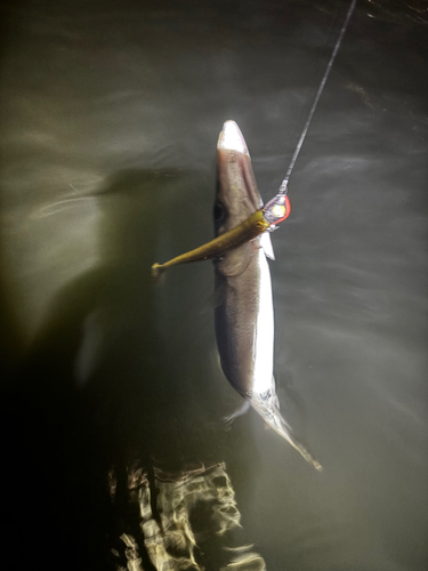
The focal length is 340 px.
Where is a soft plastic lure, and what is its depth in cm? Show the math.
Location: (234, 234)
Edges: (152, 276), (290, 206)
Span in the image = sqrt((290 - 152)^2 + (276 - 206)^2) = 155 px
Real span: about 9.5 cm
Depth = focal length * real span / span in the image = 340 * 9.5 / 155 = 20.8 cm
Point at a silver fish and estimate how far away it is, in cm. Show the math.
Location: (245, 289)
Edges: (225, 125), (307, 460)
Span in the image = sqrt((307 - 225)^2 + (460 - 125)^2) = 345 px
Real span: about 24.3 cm
Depth = focal length * real span / span in the image = 340 * 24.3 / 345 = 23.9 cm
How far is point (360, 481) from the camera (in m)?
0.25
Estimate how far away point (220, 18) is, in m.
0.28
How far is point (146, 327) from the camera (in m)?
0.28
